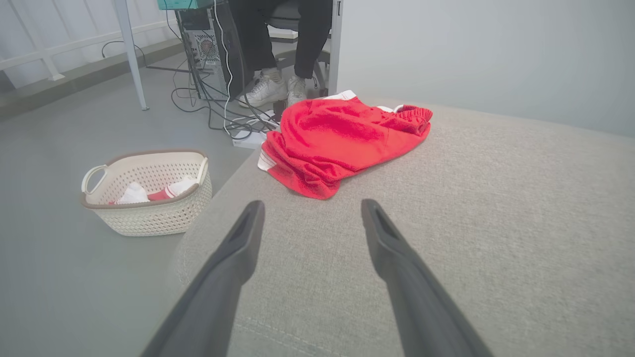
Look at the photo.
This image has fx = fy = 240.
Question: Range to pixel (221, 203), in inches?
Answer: about 11.5 in

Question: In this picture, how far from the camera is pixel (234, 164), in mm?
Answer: about 920 mm

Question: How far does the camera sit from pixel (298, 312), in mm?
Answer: about 199 mm

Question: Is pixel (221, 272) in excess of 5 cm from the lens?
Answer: yes

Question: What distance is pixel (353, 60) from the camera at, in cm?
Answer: about 77.0 cm

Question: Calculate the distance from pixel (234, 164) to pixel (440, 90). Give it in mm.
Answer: about 735 mm

